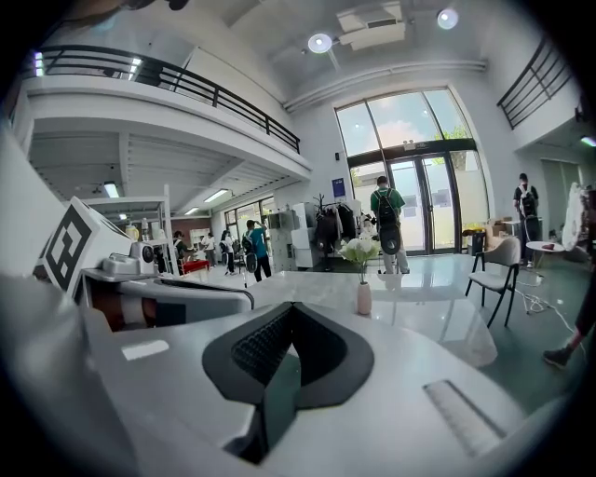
Question: The flowers at (361, 249) — depth? [feet]
Answer: 1.5 feet

Question: Camera-to-surface at (312, 118) range? [feet]
Answer: 11.4 feet

Question: please estimate depth for the surface at (225, 221)
[feet]
Answer: 16.6 feet

Question: How far off is the surface at (408, 212) from whoever took this picture? [feet]
Answer: 9.4 feet

